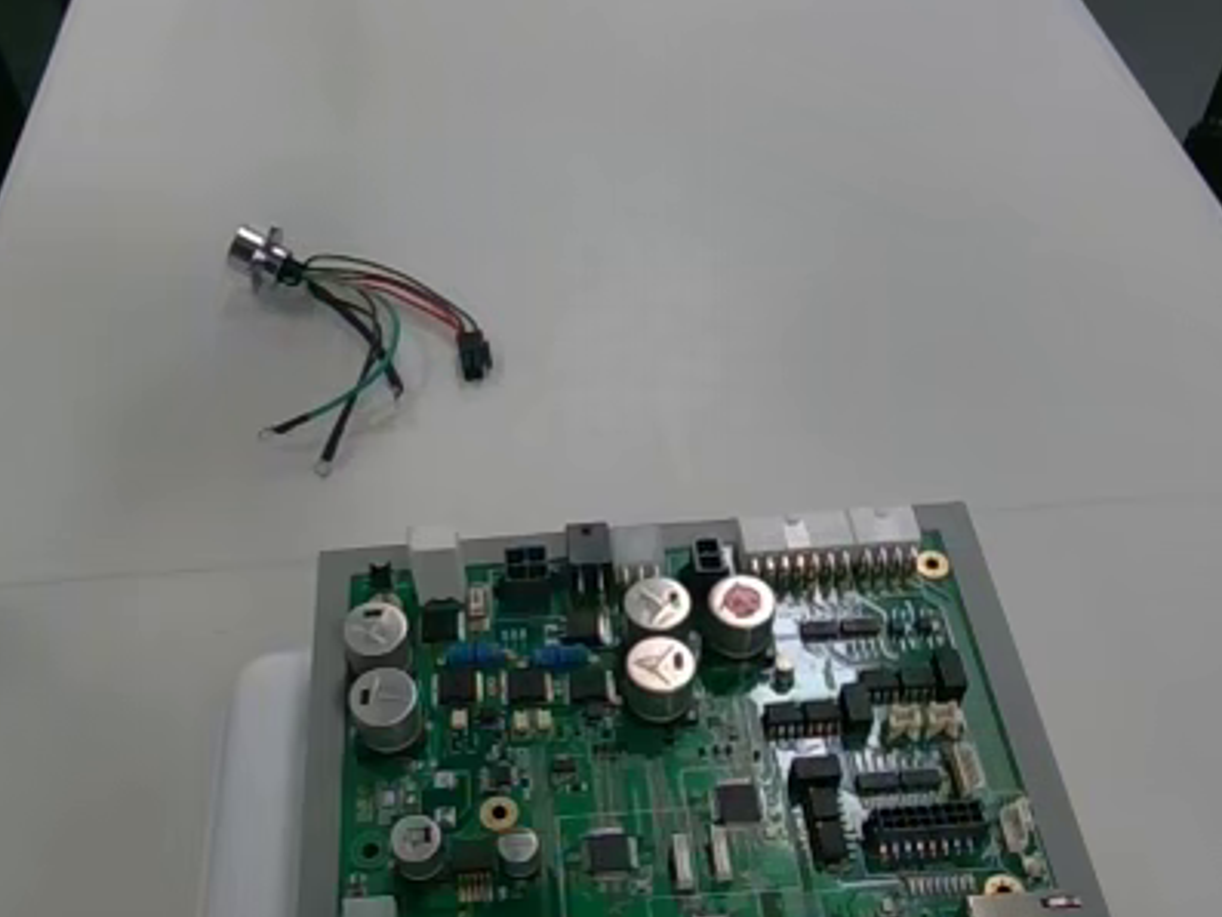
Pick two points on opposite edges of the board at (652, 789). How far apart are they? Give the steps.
True size: about 17.0 cm
Opposite edges: (344, 803), (1017, 773)
Apparent size = sqrt((1017 - 344)^2 + (803 - 773)^2) = 674 px
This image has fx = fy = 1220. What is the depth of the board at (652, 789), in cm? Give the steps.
Depth = focal length * true size / apparent size = 1220 * 17.0 / 674 = 30.8 cm
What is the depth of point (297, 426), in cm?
60.9
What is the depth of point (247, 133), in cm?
78.7
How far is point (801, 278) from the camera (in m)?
0.652
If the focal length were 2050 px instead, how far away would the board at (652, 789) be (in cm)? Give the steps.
Depth = focal length * true size / apparent size = 2050 * 17.0 / 674 = 51.7 cm
